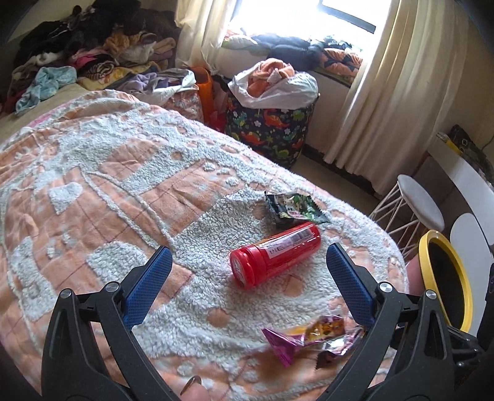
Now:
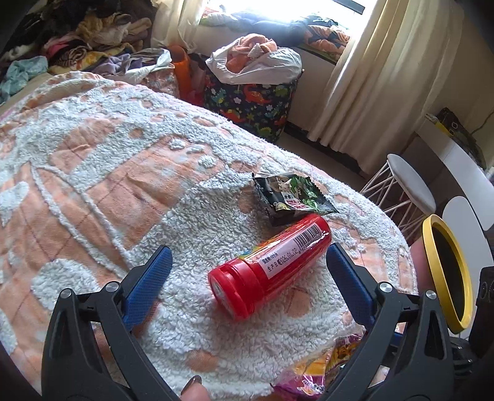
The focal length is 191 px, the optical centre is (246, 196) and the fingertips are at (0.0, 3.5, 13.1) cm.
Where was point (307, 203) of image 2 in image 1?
[305, 215]
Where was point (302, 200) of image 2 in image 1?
[302, 212]
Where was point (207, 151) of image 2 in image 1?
[232, 173]
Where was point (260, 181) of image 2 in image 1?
[270, 197]
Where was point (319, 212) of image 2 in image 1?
[313, 221]
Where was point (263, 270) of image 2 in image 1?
[267, 253]
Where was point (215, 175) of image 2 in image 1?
[238, 191]
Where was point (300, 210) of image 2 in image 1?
[298, 218]
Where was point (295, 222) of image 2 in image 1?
[294, 226]
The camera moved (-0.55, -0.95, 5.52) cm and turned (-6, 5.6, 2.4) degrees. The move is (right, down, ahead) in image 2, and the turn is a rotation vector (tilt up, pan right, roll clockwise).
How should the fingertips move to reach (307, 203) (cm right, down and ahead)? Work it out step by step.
In image 1: (305, 215)
Lens distortion: too large to triangulate
Depth by eye ≈ 16.1 cm
Right of the camera ≈ 5.3 cm
Down from the camera ≈ 0.7 cm
From the fingertips = (right, down, depth) − fingertips = (5.3, 0.7, 16.1) − (0.0, 3.5, 13.1) = (5.3, -2.8, 3.0) cm
Is that point where the fingertips would close? no
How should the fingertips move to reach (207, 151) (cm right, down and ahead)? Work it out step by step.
In image 1: (232, 173)
Lens distortion: small
Corrected for the turn = (232, 173) rotated by (6, -5.6, -2.4) degrees = (211, 153)
Parallax in x = 211 − 207 = 4 px, too small to triangulate
Depth by eye ≈ 16.3 cm
Right of the camera = (x − centre x) × depth / focal length = (207 − 246) × 16.3 / 191 = -3.3 cm
Down from the camera = (y − centre y) × depth / focal length = (151 − 196) × 16.3 / 191 = -3.8 cm
From the fingertips = (right, down, depth) − fingertips = (-3.3, -3.8, 16.3) − (0.0, 3.5, 13.1) = (-3.3, -7.3, 3.2) cm
Is that point where the fingertips would close? no
